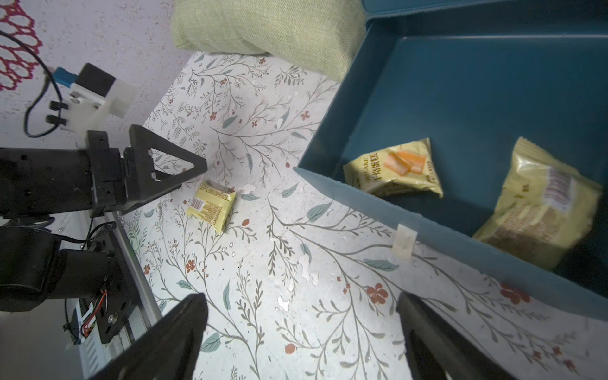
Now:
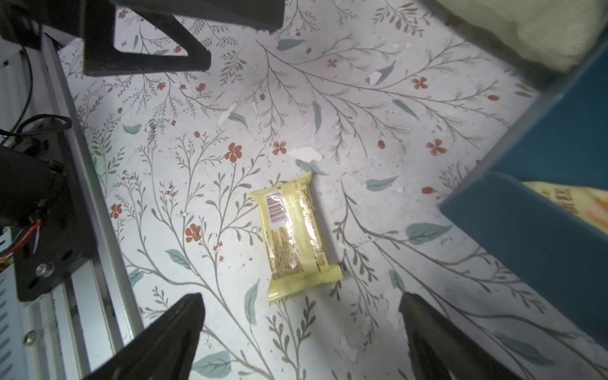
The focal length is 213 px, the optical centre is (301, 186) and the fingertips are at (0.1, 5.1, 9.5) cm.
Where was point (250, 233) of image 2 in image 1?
[221, 252]
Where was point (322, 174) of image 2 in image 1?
[257, 198]
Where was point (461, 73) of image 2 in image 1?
[328, 99]
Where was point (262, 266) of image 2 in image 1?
[230, 271]
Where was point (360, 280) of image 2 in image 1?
[285, 257]
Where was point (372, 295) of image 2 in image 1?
[292, 264]
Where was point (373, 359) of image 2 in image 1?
[297, 304]
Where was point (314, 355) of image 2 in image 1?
[264, 315]
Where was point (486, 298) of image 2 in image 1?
[357, 240]
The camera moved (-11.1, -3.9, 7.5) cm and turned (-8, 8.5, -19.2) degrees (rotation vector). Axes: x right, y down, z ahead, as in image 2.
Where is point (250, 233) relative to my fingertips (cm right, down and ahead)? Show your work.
Match in image 1: (221, 252)
Lens distortion: small
Without the rotation = (221, 252) rotated by (8, -8.5, 19.2) degrees = (172, 188)
Disparity in x = 172 - 250 = -78 px
Pixels from centre = 172 - 301 = -129 px
Depth = (focal length * move right - pixels from centre * move ahead) / disparity = (213 * (-11.1) - (-129) * 7.5) / (-78) = (-2364.3 - (-967.5)) / (-78) = -1396.8 / (-78) = 17.9 cm
Right of the camera ≈ -4.3 cm
Down from the camera ≈ 3.7 cm
Offset = (right, down, depth) - fingertips = (-4.3, 3.7, 17.9) - (0.1, 5.1, 9.5) = (-4.4, -1.4, 8.4) cm
Is that point where the fingertips would close? no
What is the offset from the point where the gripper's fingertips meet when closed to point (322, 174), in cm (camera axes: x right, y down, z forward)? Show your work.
Match in image 1: (257, 198)
Lens distortion: small
Without the rotation = (257, 198) rotated by (8, -8.5, 19.2) degrees = (226, 147)
Disparity in x = 226 - 322 = -96 px
Pixels from centre = 226 - 301 = -75 px
Depth = (focal length * move right - pixels from centre * move ahead) / disparity = (213 * (-11.1) - (-75) * 7.5) / (-96) = (-2364.3 - (-562.5)) / (-96) = -1801.8 / (-96) = 18.8 cm
Right of the camera = (x - centre x) * depth / focal length = (322 - 301) * 18.8 / 213 = 1.9 cm
Down from the camera = (y - centre y) * depth / focal length = (174 - 186) * 18.8 / 213 = -1.1 cm
Offset = (right, down, depth) - fingertips = (1.9, -1.1, 18.8) - (0.1, 5.1, 9.5) = (1.8, -6.2, 9.3) cm
Is that point where the fingertips would close? no
